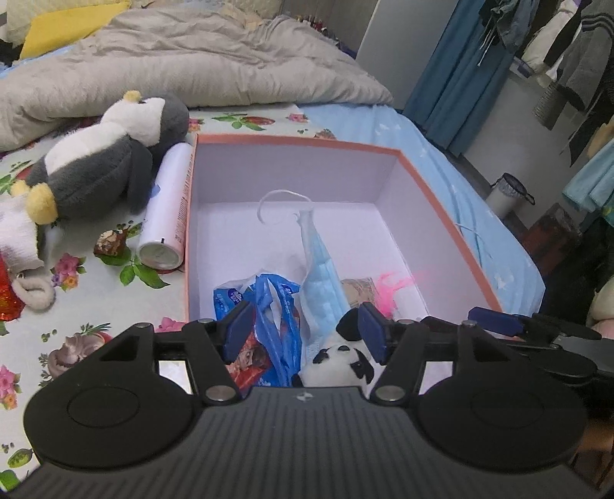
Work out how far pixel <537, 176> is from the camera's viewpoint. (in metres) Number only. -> 1.519
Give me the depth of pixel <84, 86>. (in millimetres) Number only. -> 392
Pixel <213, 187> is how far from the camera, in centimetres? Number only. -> 38.9
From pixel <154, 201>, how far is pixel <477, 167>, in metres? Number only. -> 2.352
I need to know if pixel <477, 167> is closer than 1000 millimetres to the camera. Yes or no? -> No.
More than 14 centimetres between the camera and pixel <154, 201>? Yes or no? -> Yes.
